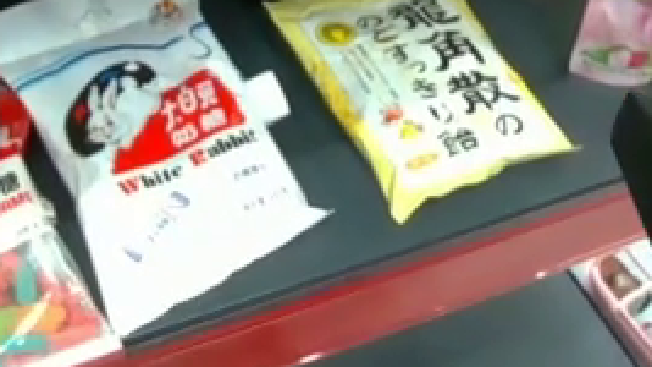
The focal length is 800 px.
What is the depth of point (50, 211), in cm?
44.2
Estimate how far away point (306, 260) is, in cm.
45.3
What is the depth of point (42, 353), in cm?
41.1
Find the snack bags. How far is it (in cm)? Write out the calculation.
Position in the image: (179, 165)
Edges: (58, 178), (271, 80)
Size in the image = sqrt((271 - 58)^2 + (178 - 80)^2) = 234 px
True size: about 14.5 cm
Depth = focal length * true size / size in the image = 800 * 14.5 / 234 = 49.6 cm
